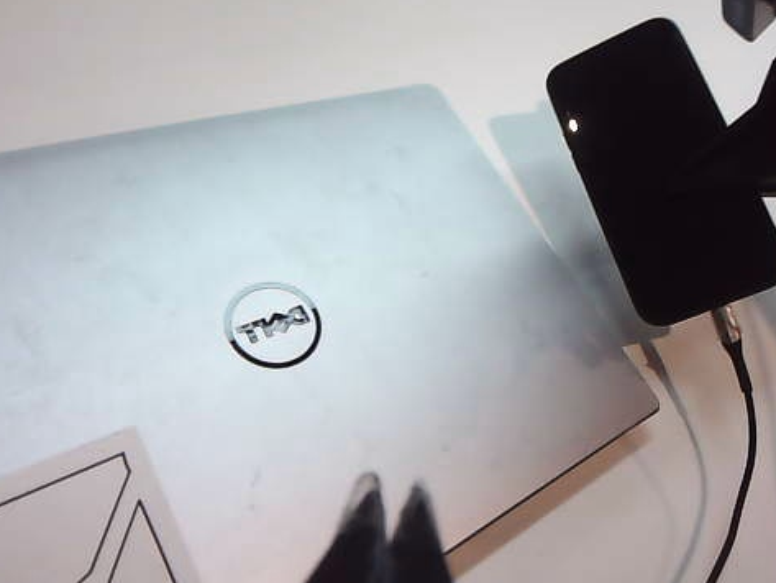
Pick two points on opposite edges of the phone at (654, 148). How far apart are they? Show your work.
Actual size ≈ 15.9 cm
Opposite edges: (608, 41), (721, 304)
Apparent size = √((721 - 608)² + (304 - 41)²) = 286 px
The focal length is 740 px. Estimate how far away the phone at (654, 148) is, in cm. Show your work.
Distance from the camera = focal length × actual size / apparent size = 740 × 15.9 / 286 = 41.1 cm
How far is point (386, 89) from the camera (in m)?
0.436
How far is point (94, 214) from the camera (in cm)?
31.3
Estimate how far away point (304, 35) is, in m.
0.466
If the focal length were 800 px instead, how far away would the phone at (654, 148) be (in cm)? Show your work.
Distance from the camera = focal length × actual size / apparent size = 800 × 15.9 / 286 = 44.5 cm
